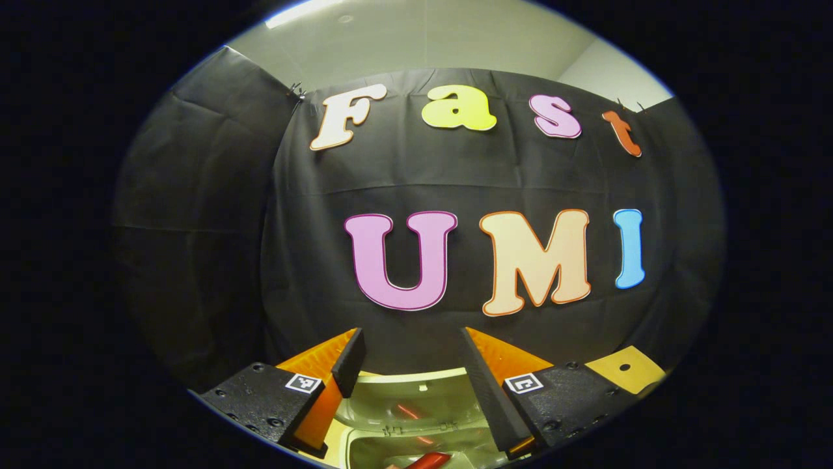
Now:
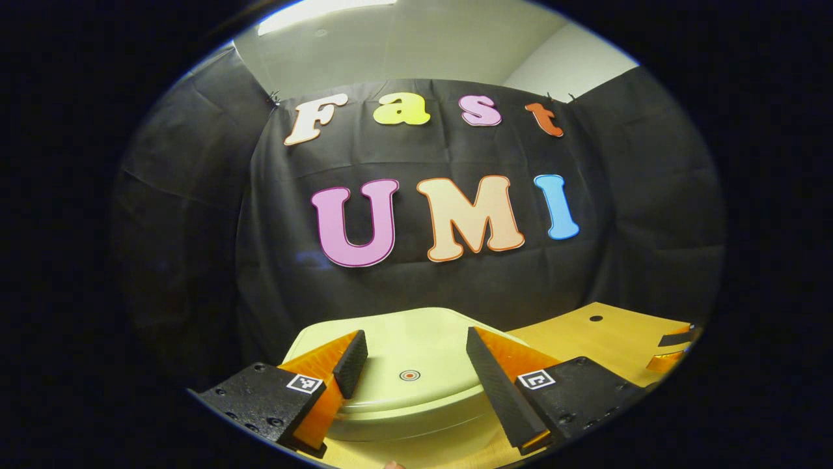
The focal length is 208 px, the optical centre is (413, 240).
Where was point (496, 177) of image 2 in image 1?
[575, 212]
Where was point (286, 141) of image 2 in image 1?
[312, 144]
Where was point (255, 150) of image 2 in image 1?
[278, 153]
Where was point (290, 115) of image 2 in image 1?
[317, 111]
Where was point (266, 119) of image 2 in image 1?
[289, 115]
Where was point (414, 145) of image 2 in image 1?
[476, 160]
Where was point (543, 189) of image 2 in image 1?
[620, 229]
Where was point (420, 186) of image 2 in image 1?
[484, 223]
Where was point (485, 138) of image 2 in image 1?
[563, 155]
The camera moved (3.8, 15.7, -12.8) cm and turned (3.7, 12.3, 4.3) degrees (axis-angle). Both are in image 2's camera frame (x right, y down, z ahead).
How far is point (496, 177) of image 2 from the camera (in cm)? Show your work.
Same point in image 1: (575, 212)
Lens distortion: too large to triangulate
Depth ≈ 62.9 cm
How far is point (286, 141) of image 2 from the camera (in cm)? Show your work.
Same point in image 1: (312, 144)
Lens distortion: too large to triangulate
Depth ≈ 60.6 cm
